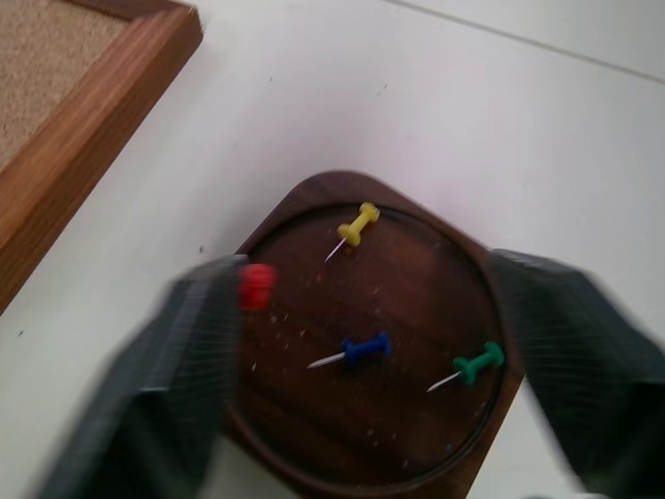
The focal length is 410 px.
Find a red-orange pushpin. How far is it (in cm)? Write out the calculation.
Pixel: (349, 233)
Endpoints: (325, 258), (376, 208)
Apparent size = √((376 − 325)² + (258 − 208)²) = 71 px
Physical size ≈ 2.5 cm
Depth = focal length × physical size ÷ apparent size = 410 × 2.5 ÷ 71 = 14.4 cm
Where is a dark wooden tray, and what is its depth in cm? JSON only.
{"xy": [340, 430], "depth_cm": 11.6}
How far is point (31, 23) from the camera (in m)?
0.171
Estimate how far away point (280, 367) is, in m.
0.121
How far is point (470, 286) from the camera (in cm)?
13.7
